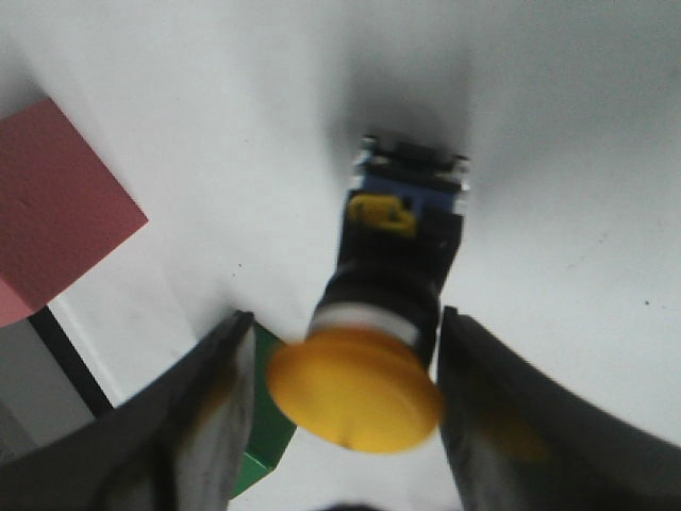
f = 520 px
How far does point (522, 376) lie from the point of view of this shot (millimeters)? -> It's 90mm away.
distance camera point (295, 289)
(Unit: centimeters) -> 20.6cm.
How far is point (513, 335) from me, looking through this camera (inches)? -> 6.9in from the camera.
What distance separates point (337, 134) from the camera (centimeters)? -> Its depth is about 15.8cm.
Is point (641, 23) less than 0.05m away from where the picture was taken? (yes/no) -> No.
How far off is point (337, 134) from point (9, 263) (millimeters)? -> Estimated: 115mm.
